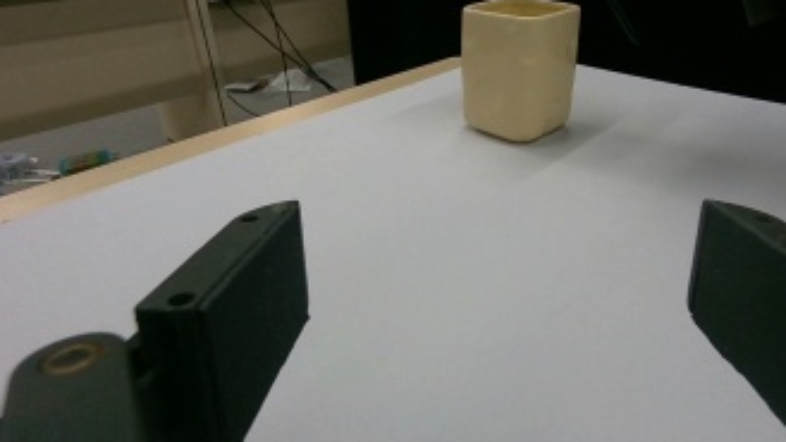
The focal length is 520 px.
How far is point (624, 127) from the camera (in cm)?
51.2
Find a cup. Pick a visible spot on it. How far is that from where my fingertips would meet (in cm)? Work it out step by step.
Where the fingertips would meet: at (502, 228), depth ≈ 11.4 cm
Cup: at (519, 70), depth ≈ 43.5 cm
Forward = object depth - fingertip depth = 43.5 - 11.4 = 32.1 cm
Right of the fingertips ≈ 4.1 cm
Down from the fingertips ≈ -11.1 cm
Total distance = √(forward² + right² + down²) = √(32.1² + 4.1² + (-11.1)²) = 34.2 cm
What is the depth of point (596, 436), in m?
0.213
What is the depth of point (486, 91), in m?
0.462
